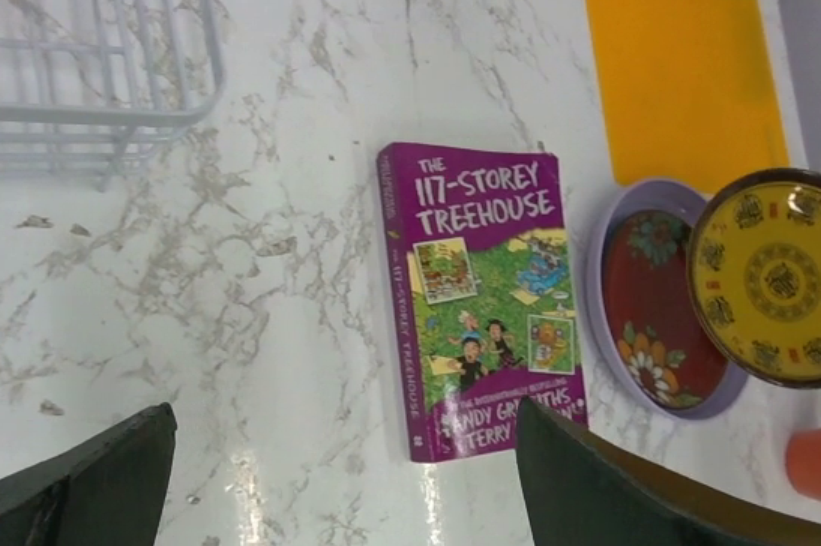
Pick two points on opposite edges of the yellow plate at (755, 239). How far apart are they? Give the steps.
Real size ~ 13.7 cm
Edge pixels: (754, 173), (754, 375)
Size in pixels = 375 - 173 = 202 px
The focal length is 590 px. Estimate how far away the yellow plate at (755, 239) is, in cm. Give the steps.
Depth = focal length * real size / size in pixels = 590 * 13.7 / 202 = 40.0 cm
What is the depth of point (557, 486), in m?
0.117
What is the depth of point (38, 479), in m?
0.095
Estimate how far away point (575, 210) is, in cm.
45.9
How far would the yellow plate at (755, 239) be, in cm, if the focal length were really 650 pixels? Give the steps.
Depth = focal length * real size / size in pixels = 650 * 13.7 / 202 = 44.1 cm
